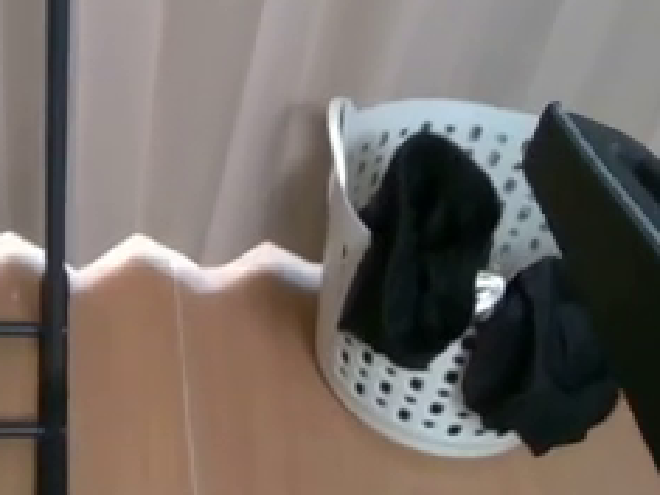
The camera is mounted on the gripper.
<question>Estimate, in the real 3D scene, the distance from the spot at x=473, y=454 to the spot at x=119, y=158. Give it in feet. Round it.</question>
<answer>2 feet</answer>
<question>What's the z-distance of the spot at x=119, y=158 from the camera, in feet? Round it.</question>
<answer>4 feet</answer>
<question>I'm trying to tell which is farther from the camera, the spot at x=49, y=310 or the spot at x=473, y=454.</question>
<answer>The spot at x=473, y=454</answer>
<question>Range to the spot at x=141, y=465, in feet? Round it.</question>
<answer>4 feet</answer>
